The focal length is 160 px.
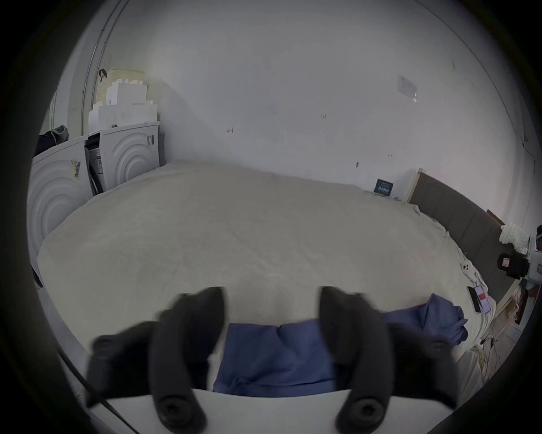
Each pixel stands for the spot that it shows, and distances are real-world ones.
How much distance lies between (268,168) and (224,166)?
12.73 inches

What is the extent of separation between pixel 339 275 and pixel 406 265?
29.8 centimetres

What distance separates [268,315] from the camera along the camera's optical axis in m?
0.262

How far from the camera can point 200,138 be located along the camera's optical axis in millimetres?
1089

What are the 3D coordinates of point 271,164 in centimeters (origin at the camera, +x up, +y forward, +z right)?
(39.6, 114.6, -0.2)

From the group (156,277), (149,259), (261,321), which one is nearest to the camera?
(261,321)

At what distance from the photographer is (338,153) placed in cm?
105.5

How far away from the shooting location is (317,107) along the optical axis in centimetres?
91.0

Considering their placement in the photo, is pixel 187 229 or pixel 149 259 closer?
pixel 149 259

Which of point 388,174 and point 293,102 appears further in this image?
point 388,174

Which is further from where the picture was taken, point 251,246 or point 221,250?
point 251,246

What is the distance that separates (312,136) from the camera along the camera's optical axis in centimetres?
102.1

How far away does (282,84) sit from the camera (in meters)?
0.847

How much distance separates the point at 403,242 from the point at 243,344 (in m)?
0.684

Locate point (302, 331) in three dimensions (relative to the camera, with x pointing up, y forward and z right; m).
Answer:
(-0.204, 0.236, 0.055)

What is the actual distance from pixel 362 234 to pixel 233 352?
55.0cm

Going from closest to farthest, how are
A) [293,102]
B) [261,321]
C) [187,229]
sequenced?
[261,321]
[187,229]
[293,102]

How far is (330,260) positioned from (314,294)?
129mm

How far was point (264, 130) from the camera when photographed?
103.2 centimetres

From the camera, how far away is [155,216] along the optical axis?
1.476 feet

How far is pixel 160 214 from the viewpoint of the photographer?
46.3cm

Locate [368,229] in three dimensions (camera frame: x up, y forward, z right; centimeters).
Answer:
(-4.7, 57.7, 39.5)

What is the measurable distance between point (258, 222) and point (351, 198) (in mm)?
627
